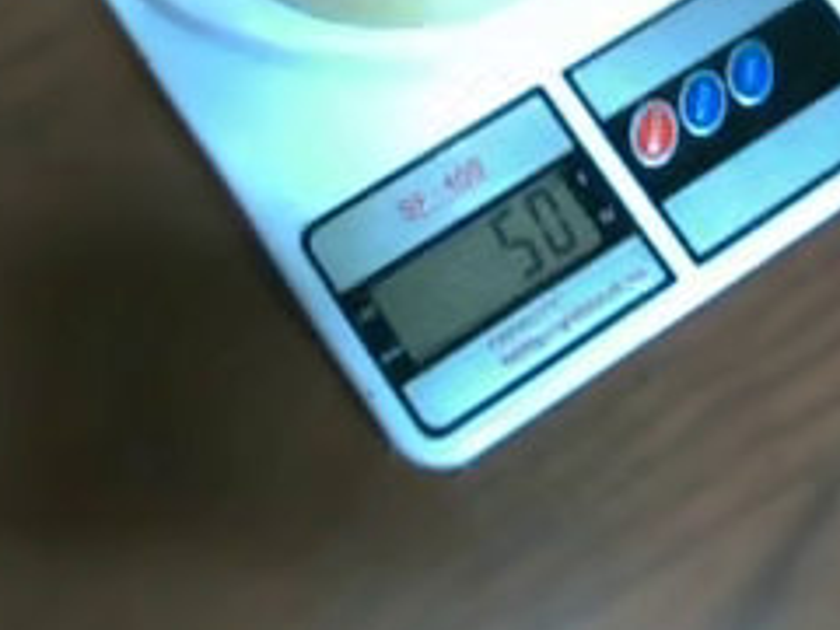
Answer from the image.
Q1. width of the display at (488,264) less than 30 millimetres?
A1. yep

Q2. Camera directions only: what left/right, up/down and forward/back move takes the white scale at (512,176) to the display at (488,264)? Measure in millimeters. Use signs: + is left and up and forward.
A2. [6, -20, -5]

